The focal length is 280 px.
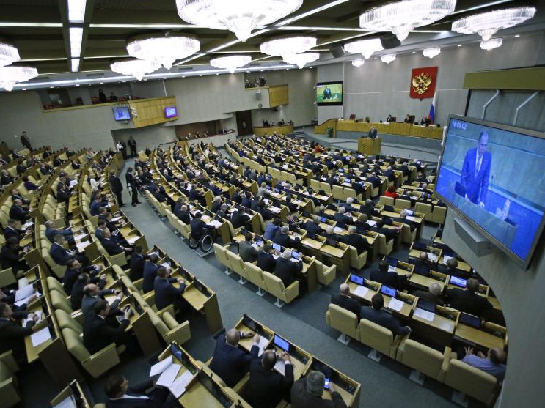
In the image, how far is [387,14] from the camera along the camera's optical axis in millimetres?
4724

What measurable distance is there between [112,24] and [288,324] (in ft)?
19.3

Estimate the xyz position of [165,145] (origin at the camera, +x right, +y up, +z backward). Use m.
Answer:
(-8.48, 4.59, -21.88)

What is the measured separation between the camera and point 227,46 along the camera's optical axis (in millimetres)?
8542

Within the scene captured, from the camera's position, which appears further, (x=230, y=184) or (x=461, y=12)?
(x=230, y=184)

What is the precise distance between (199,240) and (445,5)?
6833mm

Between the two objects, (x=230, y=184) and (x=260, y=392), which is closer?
(x=260, y=392)

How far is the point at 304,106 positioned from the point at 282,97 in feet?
9.10

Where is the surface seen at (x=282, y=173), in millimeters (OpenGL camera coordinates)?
(398, 1268, -12133)

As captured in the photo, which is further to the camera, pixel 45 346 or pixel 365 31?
pixel 365 31

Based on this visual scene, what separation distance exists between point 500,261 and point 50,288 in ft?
22.6

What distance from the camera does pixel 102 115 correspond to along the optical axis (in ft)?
60.8

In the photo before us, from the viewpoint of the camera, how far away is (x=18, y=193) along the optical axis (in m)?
9.75

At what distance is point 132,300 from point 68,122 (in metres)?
18.8

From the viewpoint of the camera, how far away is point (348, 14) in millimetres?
6853

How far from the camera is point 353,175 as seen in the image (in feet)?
34.7

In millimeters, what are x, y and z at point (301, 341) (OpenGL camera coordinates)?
(480, -2327, -4707)

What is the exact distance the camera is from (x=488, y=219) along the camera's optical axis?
3.11 m

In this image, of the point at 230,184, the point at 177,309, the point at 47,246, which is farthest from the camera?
the point at 230,184

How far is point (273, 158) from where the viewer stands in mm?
14149

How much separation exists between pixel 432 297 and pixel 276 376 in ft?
9.35

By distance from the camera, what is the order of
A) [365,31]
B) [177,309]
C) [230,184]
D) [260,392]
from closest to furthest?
[260,392] < [177,309] < [365,31] < [230,184]

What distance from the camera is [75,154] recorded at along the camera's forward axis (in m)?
16.6
